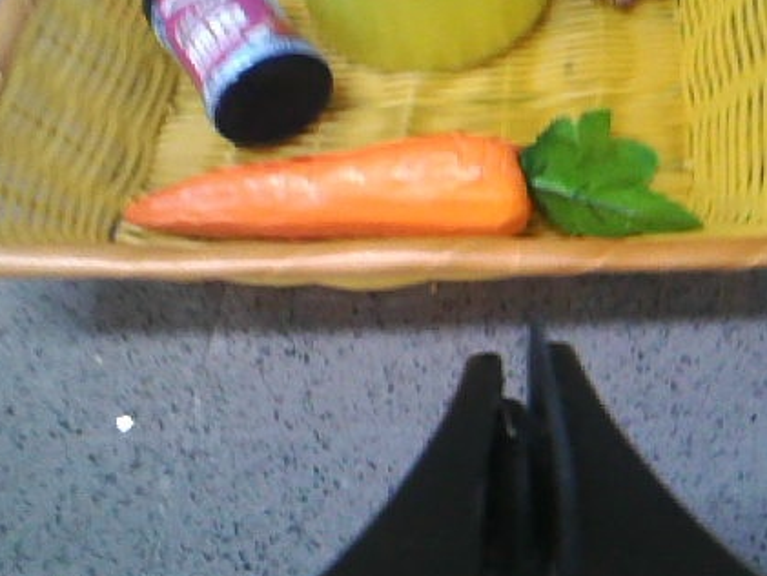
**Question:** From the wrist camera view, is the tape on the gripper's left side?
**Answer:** yes

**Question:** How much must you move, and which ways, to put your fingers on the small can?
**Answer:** 11.2 cm left / 1.0 cm up / 23.2 cm forward

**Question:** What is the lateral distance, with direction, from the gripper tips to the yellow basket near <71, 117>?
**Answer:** 15.9 cm left

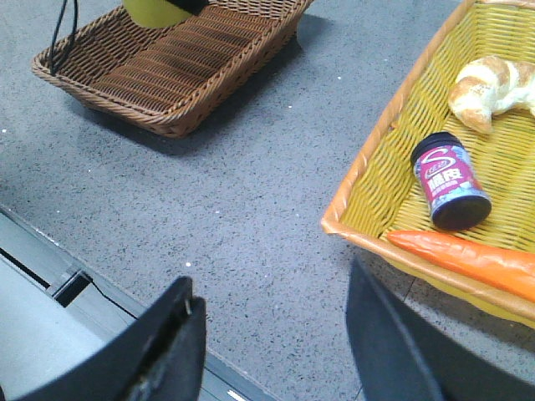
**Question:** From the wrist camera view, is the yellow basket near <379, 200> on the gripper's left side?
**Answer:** no

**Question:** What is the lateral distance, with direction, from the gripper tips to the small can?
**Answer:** 15.2 cm right

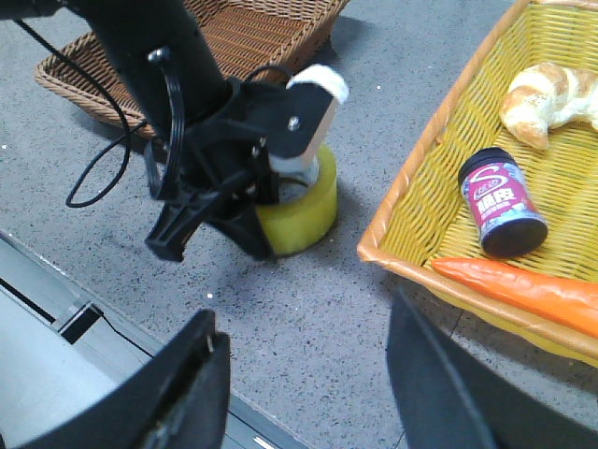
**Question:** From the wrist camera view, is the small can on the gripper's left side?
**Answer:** no

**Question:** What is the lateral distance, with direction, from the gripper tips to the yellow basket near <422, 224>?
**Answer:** 9.5 cm right

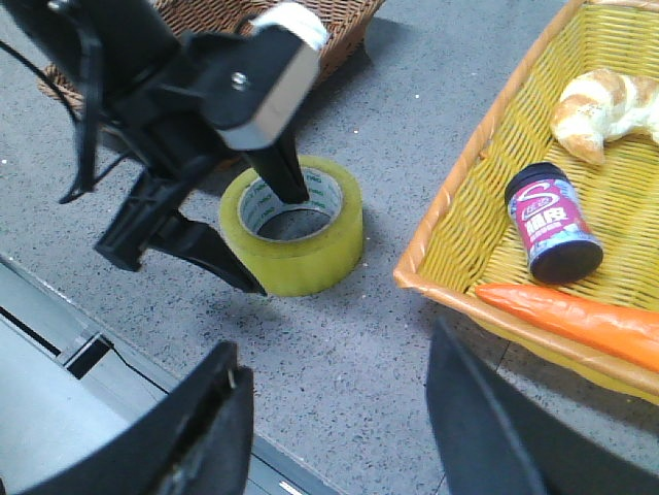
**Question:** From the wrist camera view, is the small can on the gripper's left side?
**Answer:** no

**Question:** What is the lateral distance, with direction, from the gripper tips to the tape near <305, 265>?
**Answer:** 2.0 cm left

